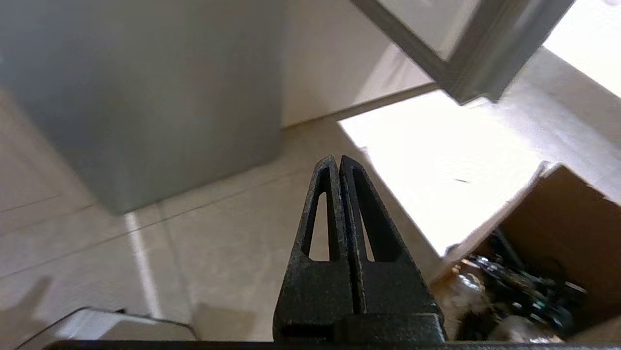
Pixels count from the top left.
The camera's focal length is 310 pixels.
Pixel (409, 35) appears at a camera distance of 0.420 meters.
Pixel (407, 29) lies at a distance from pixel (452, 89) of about 0.100 meters.
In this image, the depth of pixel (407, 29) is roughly 0.418 meters.
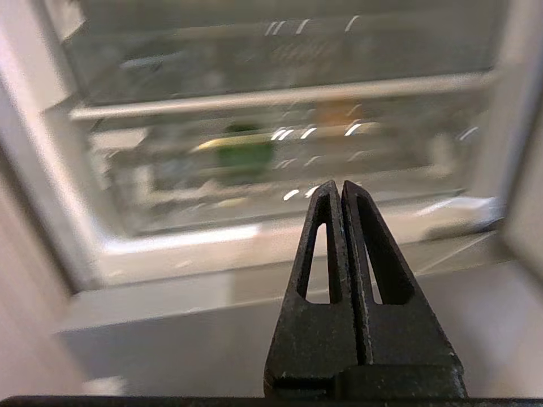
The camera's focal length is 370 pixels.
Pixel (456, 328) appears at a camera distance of 0.524 meters.
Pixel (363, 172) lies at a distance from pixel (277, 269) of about 0.183 meters.
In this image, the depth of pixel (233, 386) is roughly 0.553 meters.
